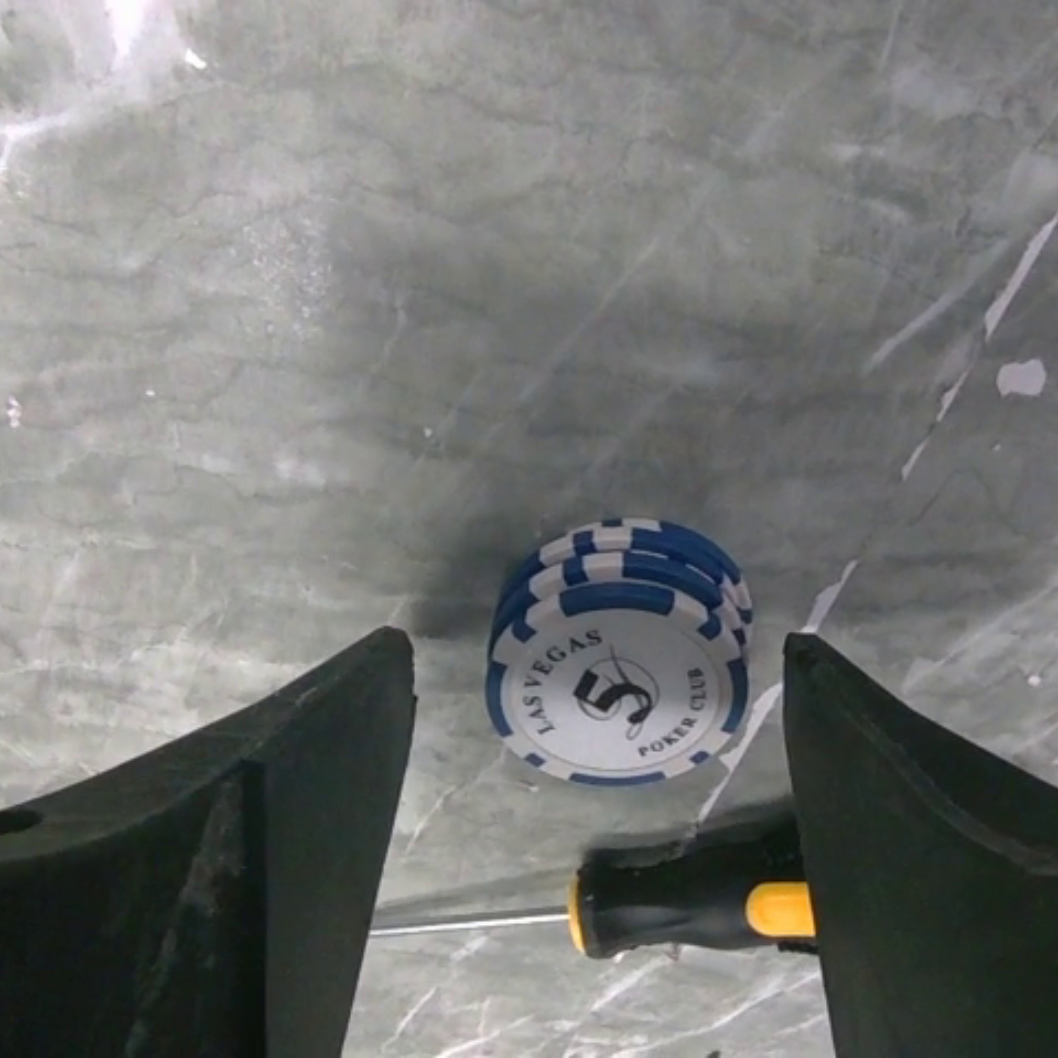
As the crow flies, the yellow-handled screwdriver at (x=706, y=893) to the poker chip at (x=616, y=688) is 63 millimetres.
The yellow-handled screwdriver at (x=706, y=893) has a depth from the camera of 177 millimetres.
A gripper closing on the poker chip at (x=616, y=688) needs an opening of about 37 millimetres.
